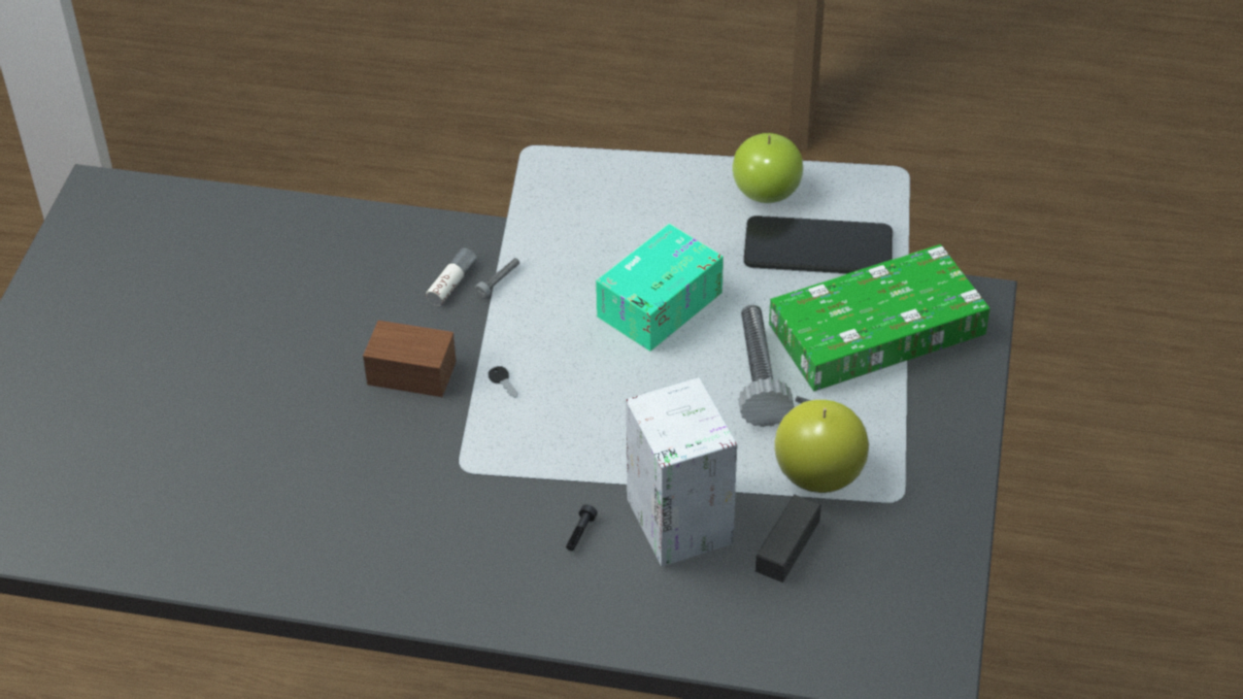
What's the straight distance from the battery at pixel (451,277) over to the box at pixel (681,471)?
approximately 0.4 m
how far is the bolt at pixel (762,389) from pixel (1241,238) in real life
approximately 1.8 m
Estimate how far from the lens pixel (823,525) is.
approximately 1.8 m
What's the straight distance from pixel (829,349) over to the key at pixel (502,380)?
approximately 0.3 m
